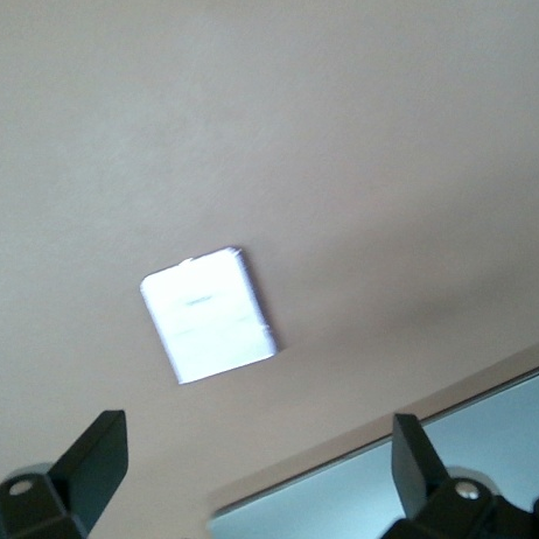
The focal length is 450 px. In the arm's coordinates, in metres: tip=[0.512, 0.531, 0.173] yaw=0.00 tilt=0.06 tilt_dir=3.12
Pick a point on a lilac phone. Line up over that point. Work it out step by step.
Lilac phone: pixel (205, 315)
Going straight down, the gripper lands at: (290, 313)
Offset right in the image ~ -0.061 m
Offset up in the image ~ 0.001 m
Image right, in the arm's axes = (cos(yaw), sin(yaw)) = (cos(0.00), sin(0.00)) = (1.000, 0.000)
Image up, in the arm's axes = (-sin(yaw), cos(yaw)) = (0.000, 1.000)
Move = offset right * image right + offset up * image up = -0.061 * (1.000, 0.000) + 0.001 * (0.000, 1.000) = (-0.061, 0.001) m
New position = tip + move = (0.512, 0.531) + (-0.061, 0.001) = (0.451, 0.532) m
Length of the move = sqrt((-0.061)**2 + 0.001**2) = 0.061 m
Lined up already (within 0.02 m)? 0.061 >= 0.02, so no
